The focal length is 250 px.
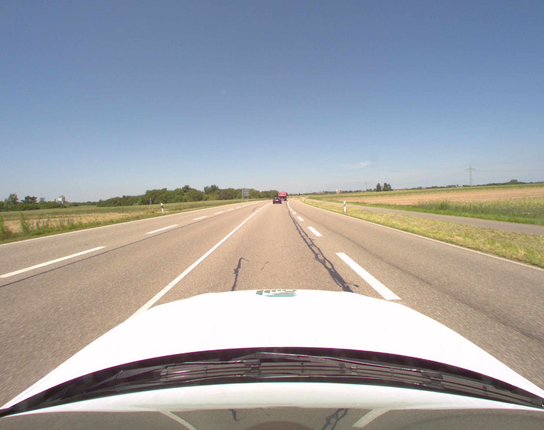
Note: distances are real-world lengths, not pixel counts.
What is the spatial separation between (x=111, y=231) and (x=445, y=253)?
1275cm

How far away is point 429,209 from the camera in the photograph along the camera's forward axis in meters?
21.2

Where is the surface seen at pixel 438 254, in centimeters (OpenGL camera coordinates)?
(427, -97, -653)

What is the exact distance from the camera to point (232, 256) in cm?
657

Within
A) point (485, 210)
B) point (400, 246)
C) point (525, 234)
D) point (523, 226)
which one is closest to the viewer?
point (400, 246)

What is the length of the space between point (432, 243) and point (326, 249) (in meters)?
3.53

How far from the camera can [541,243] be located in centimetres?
780

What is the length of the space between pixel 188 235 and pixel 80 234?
507cm

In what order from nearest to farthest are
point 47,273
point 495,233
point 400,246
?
point 47,273
point 400,246
point 495,233

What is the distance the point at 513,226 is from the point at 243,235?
39.6 feet

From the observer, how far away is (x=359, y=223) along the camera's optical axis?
44.6ft

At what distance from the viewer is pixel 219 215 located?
2106 cm

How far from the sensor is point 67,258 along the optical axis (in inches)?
262

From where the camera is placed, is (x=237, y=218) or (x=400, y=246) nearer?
(x=400, y=246)

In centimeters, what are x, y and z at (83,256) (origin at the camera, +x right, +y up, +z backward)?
(-505, -108, -684)

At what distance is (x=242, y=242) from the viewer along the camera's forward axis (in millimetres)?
8555

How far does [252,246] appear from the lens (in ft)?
25.8

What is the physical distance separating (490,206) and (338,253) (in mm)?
15440

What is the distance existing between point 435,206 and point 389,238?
15730mm

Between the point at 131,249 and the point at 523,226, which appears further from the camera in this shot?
the point at 523,226

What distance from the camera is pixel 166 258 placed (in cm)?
638

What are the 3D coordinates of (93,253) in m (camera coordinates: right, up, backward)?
(-5.00, -1.04, -7.18)
